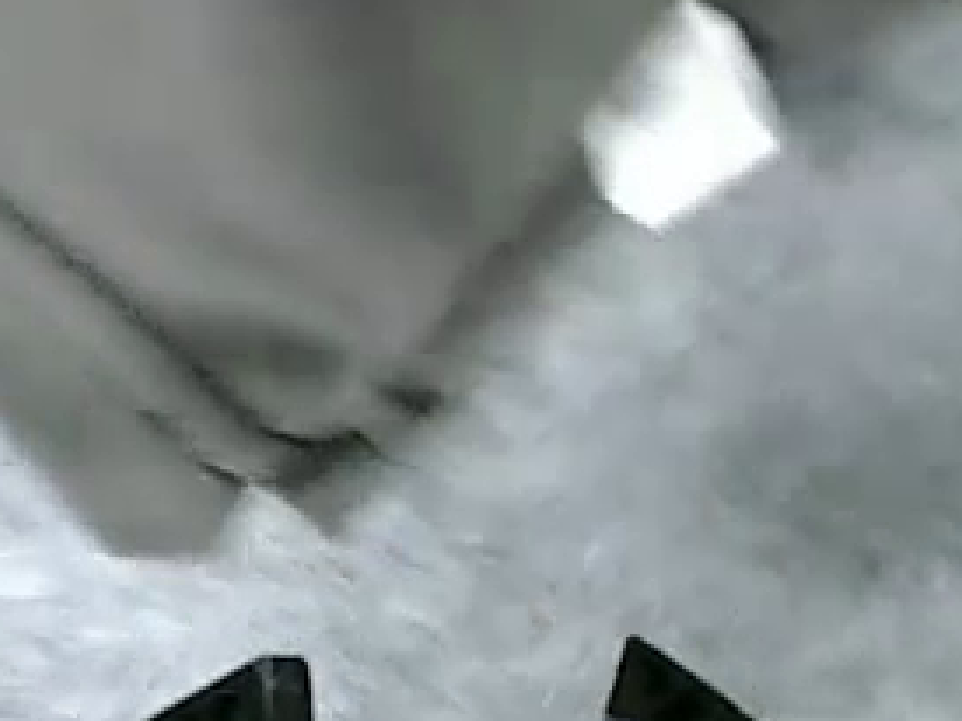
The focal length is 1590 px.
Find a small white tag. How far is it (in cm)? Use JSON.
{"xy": [683, 124], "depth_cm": 16.5}
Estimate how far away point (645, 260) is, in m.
0.177
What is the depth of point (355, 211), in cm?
17.3
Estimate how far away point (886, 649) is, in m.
0.200
